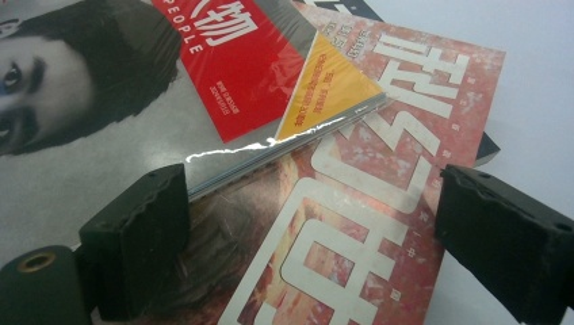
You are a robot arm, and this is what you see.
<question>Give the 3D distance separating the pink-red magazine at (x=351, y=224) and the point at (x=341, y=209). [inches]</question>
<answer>0.2 inches</answer>
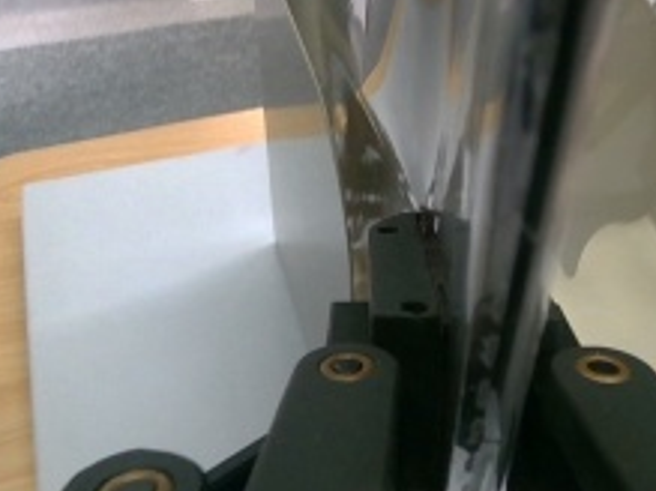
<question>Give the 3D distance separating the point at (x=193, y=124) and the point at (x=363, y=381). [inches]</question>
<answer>15.0 inches</answer>
